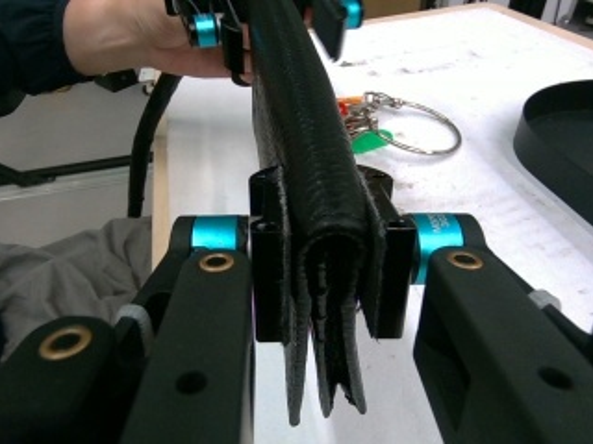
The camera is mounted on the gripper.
**Question:** please estimate depth for the spot at pixel <165, 128>
**Answer:** 40.4cm

**Question:** Along the viewing direction, how far away is the spot at pixel <341, 134>?
**Answer:** 10.6cm

**Question:** Which is nearer to the camera, would you say: the spot at pixel <134, 54> or the spot at pixel <590, 263>?
**Answer:** the spot at pixel <590, 263>

**Question:** For the spot at pixel <343, 317> and the spot at pixel <173, 65>, which is farther from the camera?
**Answer:** the spot at pixel <173, 65>

**Question:** How far apart, point to point, are the spot at pixel <134, 54> and the spot at pixel <208, 308>?
**Answer:** 33.8cm

